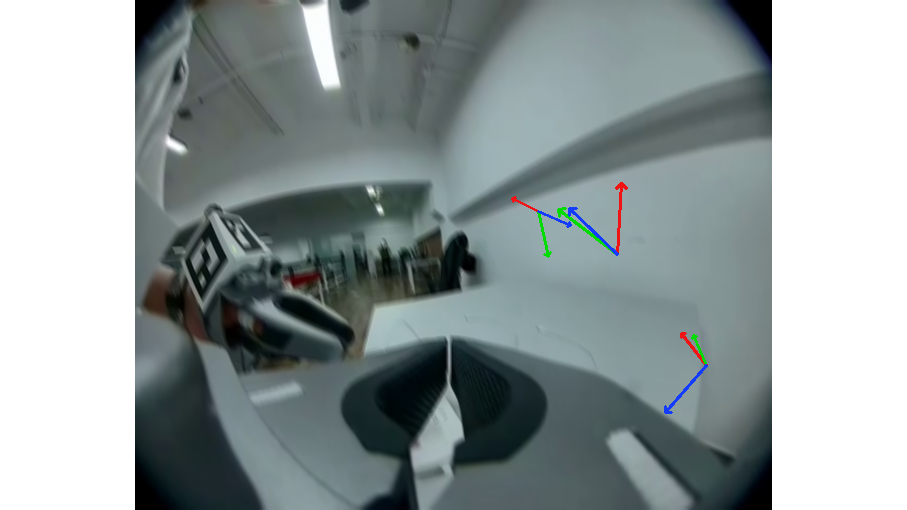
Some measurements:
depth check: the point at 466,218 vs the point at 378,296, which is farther point at 378,296
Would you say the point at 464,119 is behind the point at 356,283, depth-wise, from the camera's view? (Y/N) N
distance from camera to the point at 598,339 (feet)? 1.0
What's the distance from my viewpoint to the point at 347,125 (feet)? 6.5
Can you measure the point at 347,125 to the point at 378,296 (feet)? 10.9
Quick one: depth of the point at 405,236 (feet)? 17.6
